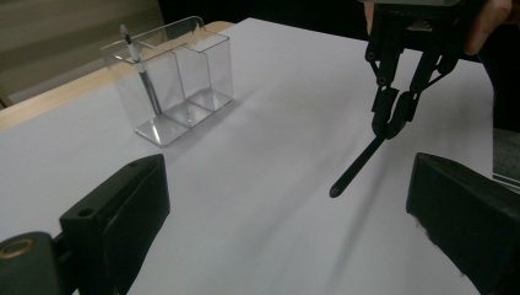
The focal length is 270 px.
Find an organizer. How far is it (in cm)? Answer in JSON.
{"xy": [171, 100], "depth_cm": 27.7}
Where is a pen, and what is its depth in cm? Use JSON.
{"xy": [134, 52], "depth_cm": 21.8}
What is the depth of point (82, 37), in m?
1.325
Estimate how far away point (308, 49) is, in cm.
49.7
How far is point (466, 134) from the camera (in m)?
0.317
